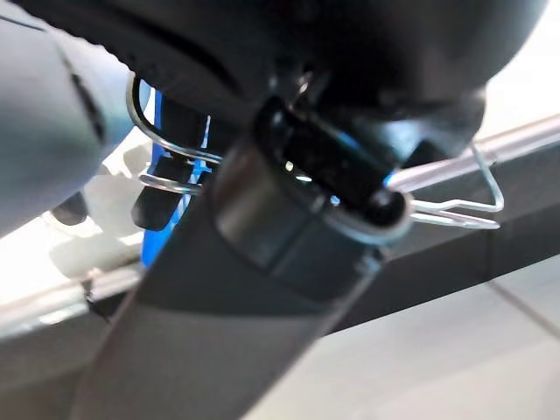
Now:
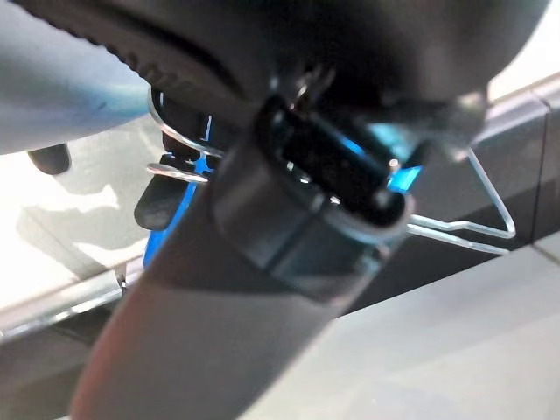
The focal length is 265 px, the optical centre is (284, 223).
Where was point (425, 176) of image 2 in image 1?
hidden
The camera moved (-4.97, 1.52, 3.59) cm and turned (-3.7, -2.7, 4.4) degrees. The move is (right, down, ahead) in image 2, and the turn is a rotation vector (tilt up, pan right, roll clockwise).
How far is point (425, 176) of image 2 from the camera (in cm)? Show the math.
In image 1: hidden, so can't triangulate
Depth: about 44.2 cm
